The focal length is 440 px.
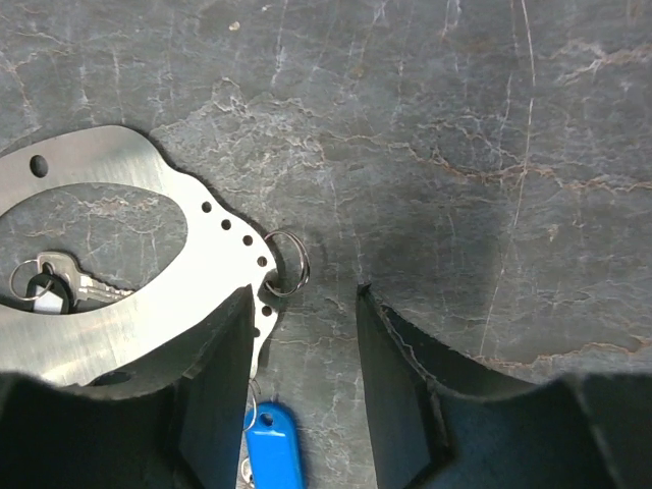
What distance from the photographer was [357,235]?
0.150m

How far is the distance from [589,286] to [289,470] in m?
0.124

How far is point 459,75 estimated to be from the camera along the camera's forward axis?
0.436ft

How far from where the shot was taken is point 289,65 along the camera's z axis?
0.143 meters

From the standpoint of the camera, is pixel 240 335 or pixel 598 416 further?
pixel 240 335

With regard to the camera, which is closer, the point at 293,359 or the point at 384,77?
the point at 384,77

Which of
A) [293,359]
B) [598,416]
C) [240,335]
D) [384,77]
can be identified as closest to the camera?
[598,416]

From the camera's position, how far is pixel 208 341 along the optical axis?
3.67 inches

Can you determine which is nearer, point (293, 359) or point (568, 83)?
point (568, 83)

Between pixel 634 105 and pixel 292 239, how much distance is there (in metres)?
0.109

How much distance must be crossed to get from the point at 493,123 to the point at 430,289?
5.6cm

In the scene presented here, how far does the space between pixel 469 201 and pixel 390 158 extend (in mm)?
28

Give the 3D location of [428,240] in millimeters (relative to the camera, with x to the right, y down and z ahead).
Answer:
(33, -1, 145)

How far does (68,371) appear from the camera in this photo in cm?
19.0

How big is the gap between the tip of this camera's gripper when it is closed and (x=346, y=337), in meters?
0.024

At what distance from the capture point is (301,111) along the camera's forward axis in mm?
145

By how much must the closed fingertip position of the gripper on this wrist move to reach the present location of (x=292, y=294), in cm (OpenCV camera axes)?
(-0.5, 0.1, 1.1)

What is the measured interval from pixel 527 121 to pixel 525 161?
12 millimetres

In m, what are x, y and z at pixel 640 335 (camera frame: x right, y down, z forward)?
(0.096, 0.028, 0.137)

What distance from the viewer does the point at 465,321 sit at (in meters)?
0.148

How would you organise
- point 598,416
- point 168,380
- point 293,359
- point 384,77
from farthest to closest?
point 293,359, point 384,77, point 168,380, point 598,416

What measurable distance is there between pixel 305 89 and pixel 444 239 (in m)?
0.067

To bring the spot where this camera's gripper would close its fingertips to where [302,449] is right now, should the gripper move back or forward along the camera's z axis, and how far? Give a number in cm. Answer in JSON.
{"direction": "forward", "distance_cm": 2.3}

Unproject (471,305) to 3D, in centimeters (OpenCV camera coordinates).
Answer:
(4.8, 2.0, 14.6)

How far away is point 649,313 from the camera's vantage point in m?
0.135

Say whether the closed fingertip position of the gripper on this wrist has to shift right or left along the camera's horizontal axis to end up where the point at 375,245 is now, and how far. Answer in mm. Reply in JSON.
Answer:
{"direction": "right", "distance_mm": 24}

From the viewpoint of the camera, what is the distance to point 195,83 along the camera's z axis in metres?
0.151
